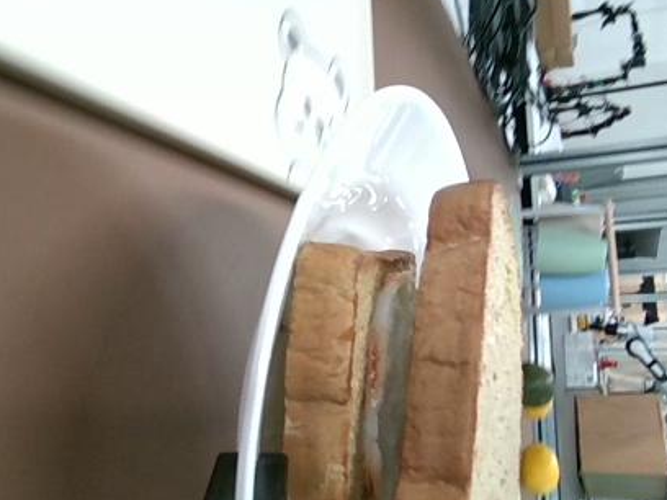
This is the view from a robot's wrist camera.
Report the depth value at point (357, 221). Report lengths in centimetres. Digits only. 22
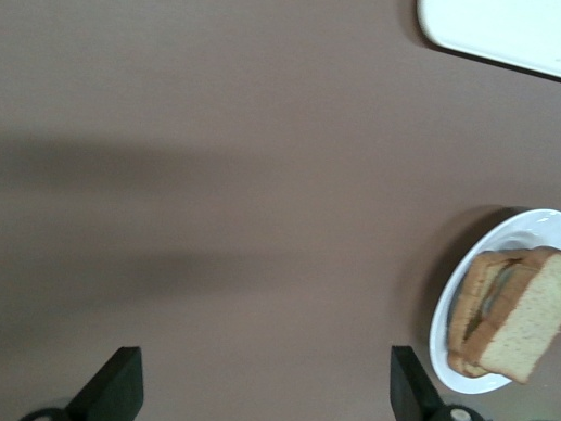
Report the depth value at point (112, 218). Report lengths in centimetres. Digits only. 28
